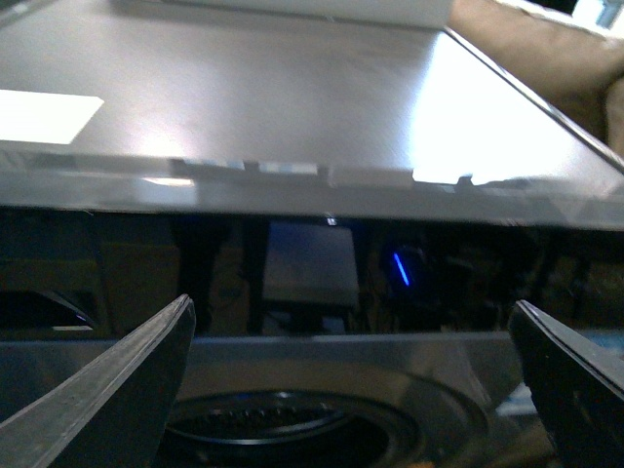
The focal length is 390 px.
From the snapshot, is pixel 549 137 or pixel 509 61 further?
pixel 509 61

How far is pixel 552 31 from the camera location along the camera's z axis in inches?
23.84

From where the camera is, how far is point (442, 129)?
34.1 centimetres

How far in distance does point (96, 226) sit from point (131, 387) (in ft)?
0.51

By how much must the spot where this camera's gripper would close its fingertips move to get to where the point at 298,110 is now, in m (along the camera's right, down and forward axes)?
(-0.021, -0.130, 0.234)

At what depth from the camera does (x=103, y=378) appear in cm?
7.0

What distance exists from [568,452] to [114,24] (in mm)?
568

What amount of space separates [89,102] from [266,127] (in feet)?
0.44

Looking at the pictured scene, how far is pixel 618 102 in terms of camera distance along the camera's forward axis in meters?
0.52

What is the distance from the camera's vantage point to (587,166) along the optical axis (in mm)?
310

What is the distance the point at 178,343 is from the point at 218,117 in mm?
248

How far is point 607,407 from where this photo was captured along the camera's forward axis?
7.1 cm

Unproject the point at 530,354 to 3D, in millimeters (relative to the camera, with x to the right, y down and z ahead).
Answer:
(52, 27, 91)

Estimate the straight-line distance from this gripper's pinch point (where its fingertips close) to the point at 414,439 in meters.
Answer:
0.38

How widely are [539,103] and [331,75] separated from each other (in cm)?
21.7

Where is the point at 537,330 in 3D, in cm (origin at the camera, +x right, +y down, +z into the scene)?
(5.2, 2.1, 8.8)

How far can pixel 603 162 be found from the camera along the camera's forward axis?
1.050 ft

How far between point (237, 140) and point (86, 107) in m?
0.12

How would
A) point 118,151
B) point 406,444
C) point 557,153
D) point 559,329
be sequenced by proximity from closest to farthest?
point 559,329 → point 118,151 → point 557,153 → point 406,444

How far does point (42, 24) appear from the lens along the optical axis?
422mm

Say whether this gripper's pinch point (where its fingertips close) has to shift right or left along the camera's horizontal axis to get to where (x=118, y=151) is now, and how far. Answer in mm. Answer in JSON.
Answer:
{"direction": "left", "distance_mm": 132}

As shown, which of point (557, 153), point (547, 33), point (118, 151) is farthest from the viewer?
point (547, 33)

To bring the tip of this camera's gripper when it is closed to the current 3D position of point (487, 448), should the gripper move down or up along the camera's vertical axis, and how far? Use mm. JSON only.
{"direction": "down", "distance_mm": 202}

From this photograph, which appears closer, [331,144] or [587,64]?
[331,144]

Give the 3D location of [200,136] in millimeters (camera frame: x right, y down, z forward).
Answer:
(-79, -74, 277)

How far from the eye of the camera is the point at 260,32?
0.52m

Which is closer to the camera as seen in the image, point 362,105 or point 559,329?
point 559,329
